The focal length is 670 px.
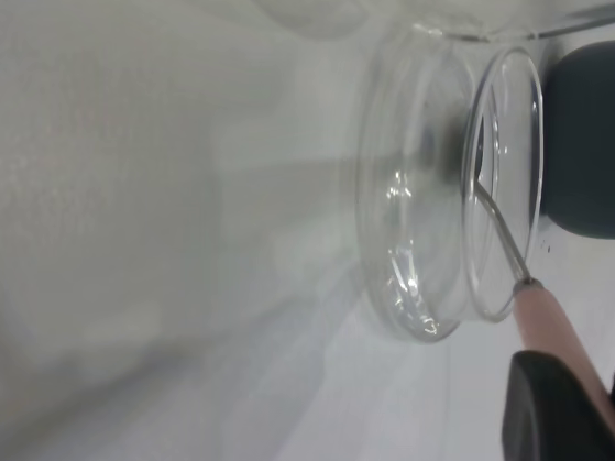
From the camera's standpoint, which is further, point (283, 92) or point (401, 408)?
point (401, 408)

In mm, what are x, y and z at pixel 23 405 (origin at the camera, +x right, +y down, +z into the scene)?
(-37, 23, 90)

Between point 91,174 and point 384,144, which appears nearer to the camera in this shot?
point 91,174

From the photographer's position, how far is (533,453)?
89mm

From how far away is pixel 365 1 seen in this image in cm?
16.2

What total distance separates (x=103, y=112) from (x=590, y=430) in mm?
80

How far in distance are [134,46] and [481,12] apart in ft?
0.535

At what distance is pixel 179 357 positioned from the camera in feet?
0.378

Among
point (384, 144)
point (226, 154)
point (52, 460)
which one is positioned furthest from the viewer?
point (384, 144)

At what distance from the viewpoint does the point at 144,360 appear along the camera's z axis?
0.355 ft

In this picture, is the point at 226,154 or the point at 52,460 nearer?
the point at 52,460

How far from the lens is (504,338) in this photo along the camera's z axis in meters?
0.297

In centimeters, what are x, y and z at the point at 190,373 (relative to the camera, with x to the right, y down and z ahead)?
(-2.0, 2.5, 11.8)

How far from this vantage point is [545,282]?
35.7 centimetres

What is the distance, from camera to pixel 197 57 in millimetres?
114

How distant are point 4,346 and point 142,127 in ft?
0.123

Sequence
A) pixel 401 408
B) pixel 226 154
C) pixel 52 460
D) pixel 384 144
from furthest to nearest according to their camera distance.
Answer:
pixel 401 408, pixel 384 144, pixel 226 154, pixel 52 460

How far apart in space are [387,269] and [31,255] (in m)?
0.112

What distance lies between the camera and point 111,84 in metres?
0.099

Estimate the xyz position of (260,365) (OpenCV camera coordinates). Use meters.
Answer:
(-0.010, 0.027, 0.136)

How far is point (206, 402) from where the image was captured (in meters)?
0.122
